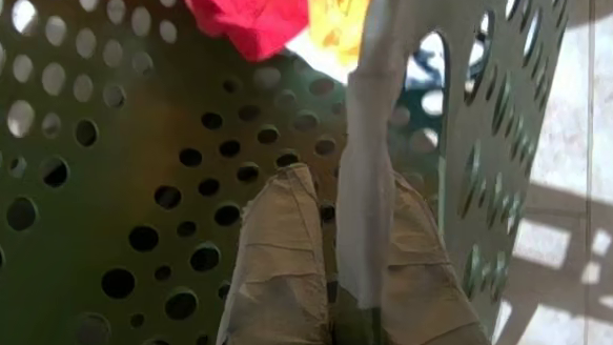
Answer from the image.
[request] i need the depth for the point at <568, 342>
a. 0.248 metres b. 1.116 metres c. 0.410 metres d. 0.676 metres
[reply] d
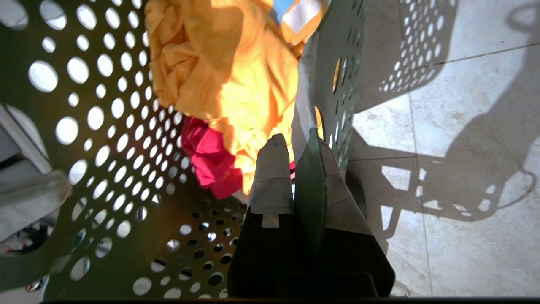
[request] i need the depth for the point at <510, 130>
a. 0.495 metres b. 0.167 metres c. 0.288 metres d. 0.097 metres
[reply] a
